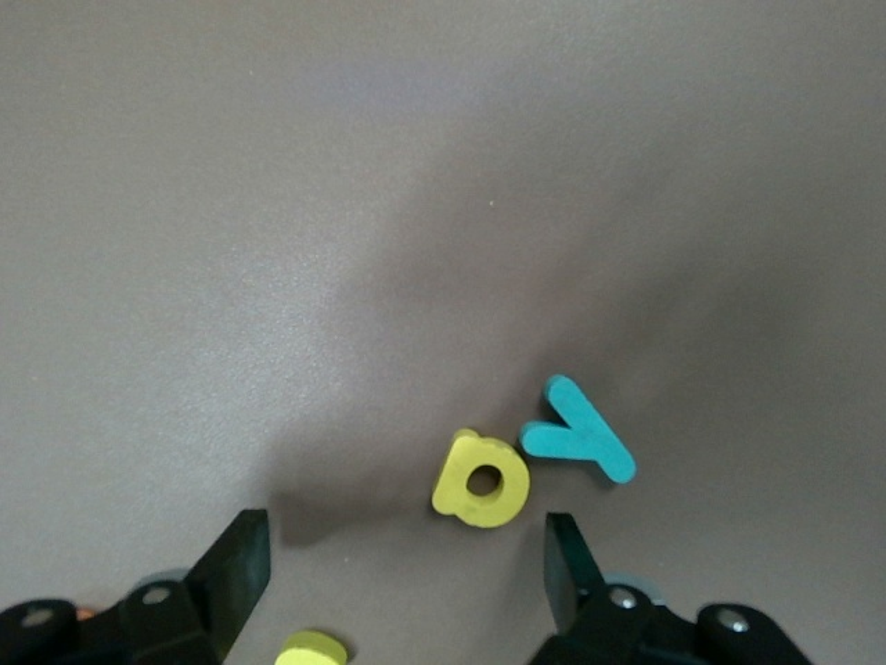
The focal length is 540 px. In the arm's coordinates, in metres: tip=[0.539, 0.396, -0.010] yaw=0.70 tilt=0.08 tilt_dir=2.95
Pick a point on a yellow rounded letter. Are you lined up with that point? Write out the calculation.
Yellow rounded letter: pixel (481, 481)
Spot straight below the gripper: (411, 529)
Error right in the picture ≈ 0.021 m
Error up in the picture ≈ 0.016 m
Picture right, in the arm's axes = (cos(yaw), sin(yaw)) = (cos(0.70), sin(0.70)) = (0.765, 0.644)
Picture up, in the arm's axes = (-sin(yaw), cos(yaw)) = (-0.644, 0.765)
Move = error right × picture right + error up × picture up = 0.021 × (0.765, 0.644) + 0.016 × (-0.644, 0.765) = (0.006, 0.026) m
Target = tip + move = (0.539, 0.396) + (0.006, 0.026) = (0.545, 0.422) m
Length of the move = √(0.006² + 0.026²) = 0.027 m
Lined up (within 0.02 m)? 0.027 ≥ 0.02, so no
